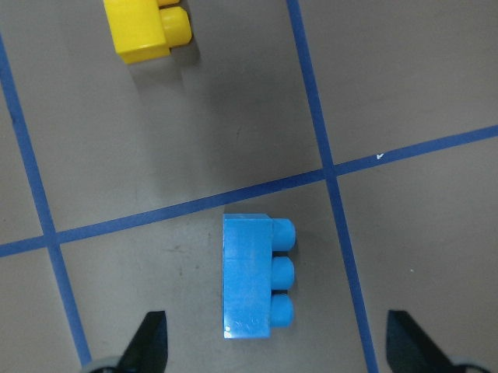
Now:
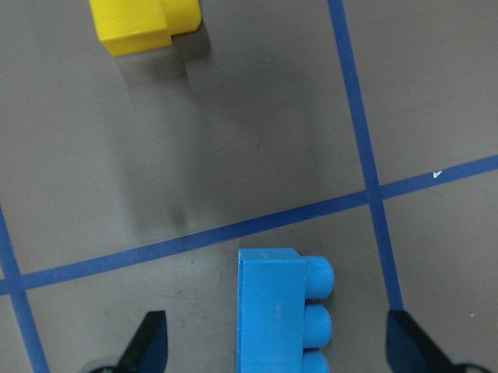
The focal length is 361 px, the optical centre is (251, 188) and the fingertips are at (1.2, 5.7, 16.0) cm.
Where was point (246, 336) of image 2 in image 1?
[227, 277]
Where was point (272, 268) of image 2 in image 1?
[246, 224]
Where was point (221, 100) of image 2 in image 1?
[208, 98]
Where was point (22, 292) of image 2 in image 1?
[56, 246]
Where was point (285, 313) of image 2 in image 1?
[256, 260]
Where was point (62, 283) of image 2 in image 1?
[87, 239]
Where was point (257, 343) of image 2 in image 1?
[235, 283]
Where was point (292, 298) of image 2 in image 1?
[262, 248]
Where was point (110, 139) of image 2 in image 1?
[123, 128]
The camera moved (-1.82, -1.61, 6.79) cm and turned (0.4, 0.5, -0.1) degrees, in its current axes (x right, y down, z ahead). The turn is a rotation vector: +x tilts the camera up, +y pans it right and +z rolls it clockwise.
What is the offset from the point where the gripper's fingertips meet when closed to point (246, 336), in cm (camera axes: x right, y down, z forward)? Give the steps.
Same point in image 1: (227, 277)
Lens distortion: small
Without the rotation = (227, 277) rotated by (-0.4, -0.5, 0.1) degrees = (224, 280)
Shift in y = 280 - 336 = -56 px
Pixels from centre = 280 - 188 = 92 px
Depth = (focal length · move down - pixels from centre · move ahead) / shift = (361 · (-1.61) - 92 · 6.79) / (-56) = (-581.21 - 624.68) / (-56) = -1205.89 / (-56) = 21.5 cm
Right of the camera = (x - centre x) · depth / focal length = (246 - 251) · 21.5 / 361 = -0.3 cm
Down from the camera = (y - centre y) · depth / focal length = (336 - 188) · 21.5 / 361 = 8.8 cm
Offset = (right, down, depth) - fingertips = (-0.3, 8.8, 21.5) - (1.2, 5.7, 16.0) = (-1.5, 3.1, 5.5) cm
If I closed now, would that point be between the fingertips? no
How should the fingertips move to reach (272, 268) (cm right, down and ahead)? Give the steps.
Same point in image 1: (246, 224)
Lens distortion: small
Without the rotation = (246, 224) rotated by (-0.4, -0.5, 0.1) degrees = (243, 227)
Shift in y = 227 - 268 = -41 px
Pixels from centre = 227 - 188 = 39 px
Depth = (focal length · move down - pixels from centre · move ahead) / shift = (361 · (-1.61) - 39 · 6.79) / (-41) = (-581.21 - 264.81) / (-41) = -846.02 / (-41) = 20.6 cm
Right of the camera = (x - centre x) · depth / focal length = (272 - 251) · 20.6 / 361 = 1.2 cm
Down from the camera = (y - centre y) · depth / focal length = (268 - 188) · 20.6 / 361 = 4.6 cm
Offset = (right, down, depth) - fingertips = (1.2, 4.6, 20.6) - (1.2, 5.7, 16.0) = (0.0, -1.1, 4.6) cm
If I closed now, would that point be between the fingertips? no
